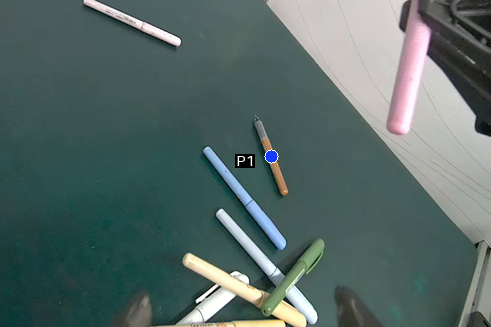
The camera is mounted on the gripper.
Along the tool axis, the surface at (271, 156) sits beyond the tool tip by 306 mm.
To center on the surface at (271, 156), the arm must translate right.
